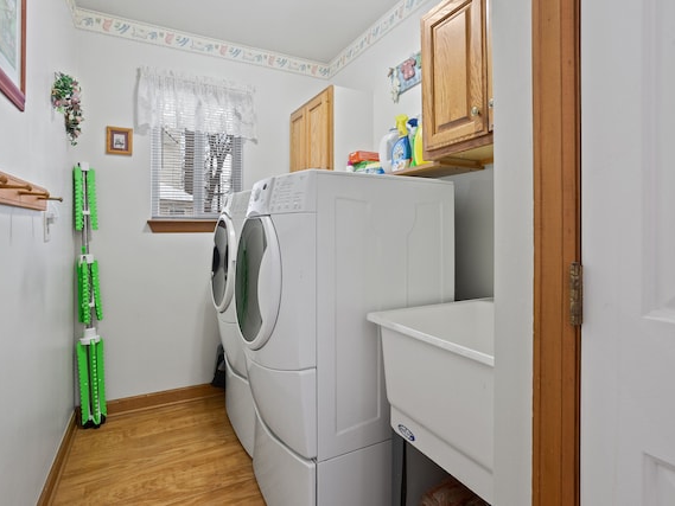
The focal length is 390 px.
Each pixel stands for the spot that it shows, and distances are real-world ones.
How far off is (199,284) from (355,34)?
6.95ft

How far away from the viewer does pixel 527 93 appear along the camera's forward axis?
0.68 metres

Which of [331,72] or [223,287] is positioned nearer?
[223,287]

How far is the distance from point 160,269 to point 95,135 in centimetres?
96

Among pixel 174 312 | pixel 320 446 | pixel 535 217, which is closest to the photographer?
pixel 535 217

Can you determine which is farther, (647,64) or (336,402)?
(336,402)

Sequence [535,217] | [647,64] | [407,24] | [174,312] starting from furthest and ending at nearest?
[174,312] → [407,24] → [535,217] → [647,64]

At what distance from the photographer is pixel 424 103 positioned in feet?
5.51

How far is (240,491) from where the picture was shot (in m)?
1.83

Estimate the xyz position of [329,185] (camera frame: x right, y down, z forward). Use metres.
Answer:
(-0.03, -0.24, 1.41)

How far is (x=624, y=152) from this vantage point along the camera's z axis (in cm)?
54

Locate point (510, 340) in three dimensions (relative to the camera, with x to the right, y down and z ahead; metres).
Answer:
(0.33, 0.17, 0.73)

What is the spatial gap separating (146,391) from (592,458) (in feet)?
9.20

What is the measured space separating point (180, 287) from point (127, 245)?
44 centimetres

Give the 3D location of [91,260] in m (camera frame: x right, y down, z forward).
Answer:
(-1.52, 0.04, 2.46)

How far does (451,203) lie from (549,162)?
112cm

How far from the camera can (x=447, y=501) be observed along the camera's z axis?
54.9 inches

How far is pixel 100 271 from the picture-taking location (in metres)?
2.60

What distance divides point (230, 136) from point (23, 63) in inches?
65.9

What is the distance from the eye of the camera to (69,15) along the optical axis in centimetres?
231

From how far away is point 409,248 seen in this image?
1615mm

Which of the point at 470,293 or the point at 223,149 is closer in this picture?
the point at 470,293

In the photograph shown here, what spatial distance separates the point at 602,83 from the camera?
0.57 metres
